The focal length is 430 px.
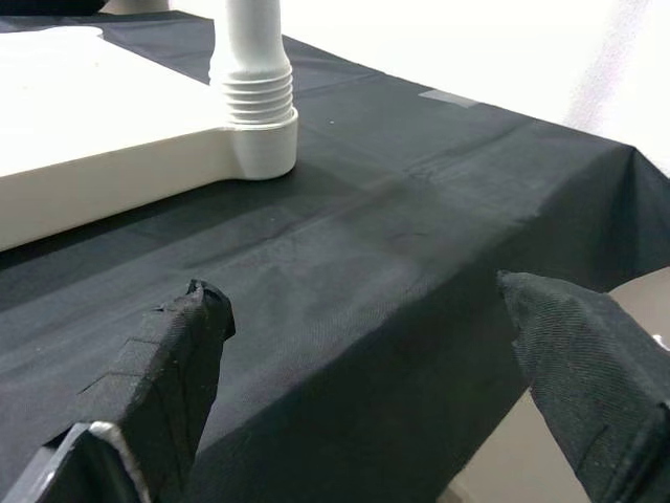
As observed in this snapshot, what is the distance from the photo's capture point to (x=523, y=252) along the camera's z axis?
0.269 metres

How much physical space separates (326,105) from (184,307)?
1.308ft

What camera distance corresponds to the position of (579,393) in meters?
0.075

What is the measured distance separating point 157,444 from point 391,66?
1.906 ft

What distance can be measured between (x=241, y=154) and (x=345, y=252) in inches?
4.02

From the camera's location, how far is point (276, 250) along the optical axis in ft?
0.735

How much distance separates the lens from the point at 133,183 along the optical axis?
23.8cm

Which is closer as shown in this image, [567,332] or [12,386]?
[567,332]

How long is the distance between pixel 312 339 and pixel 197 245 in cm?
9.0

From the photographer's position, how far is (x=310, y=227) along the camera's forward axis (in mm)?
245

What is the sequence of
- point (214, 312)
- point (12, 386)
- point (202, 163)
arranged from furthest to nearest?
point (202, 163)
point (12, 386)
point (214, 312)

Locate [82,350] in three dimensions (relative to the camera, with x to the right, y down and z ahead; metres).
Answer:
(-0.100, 0.040, 0.162)

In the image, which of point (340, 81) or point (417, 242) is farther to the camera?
point (340, 81)

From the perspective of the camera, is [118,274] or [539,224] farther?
[539,224]

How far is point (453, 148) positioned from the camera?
367mm

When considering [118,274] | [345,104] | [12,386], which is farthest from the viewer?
[345,104]

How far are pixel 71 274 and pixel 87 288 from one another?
0.60 inches

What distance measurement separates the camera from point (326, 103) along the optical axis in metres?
0.455

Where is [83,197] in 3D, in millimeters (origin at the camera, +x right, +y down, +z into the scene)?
(-135, -26, 220)

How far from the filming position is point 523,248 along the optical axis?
0.881 feet

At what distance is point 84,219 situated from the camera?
0.224m

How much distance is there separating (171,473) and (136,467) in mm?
12

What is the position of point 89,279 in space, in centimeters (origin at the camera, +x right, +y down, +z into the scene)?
(-11.8, 1.5, 19.7)
